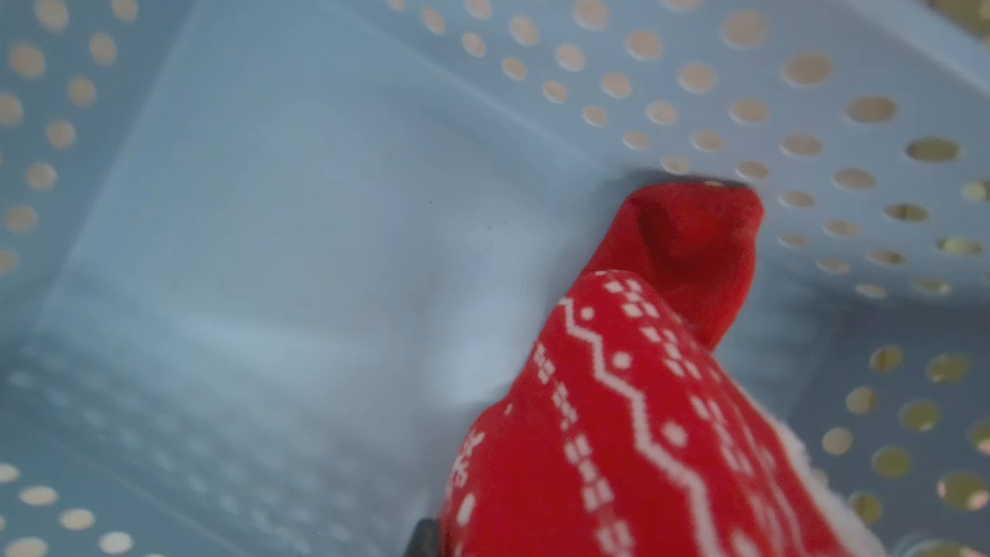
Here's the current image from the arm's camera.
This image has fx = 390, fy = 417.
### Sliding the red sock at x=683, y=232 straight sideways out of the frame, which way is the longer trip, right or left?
left

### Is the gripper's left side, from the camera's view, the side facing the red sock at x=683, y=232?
no

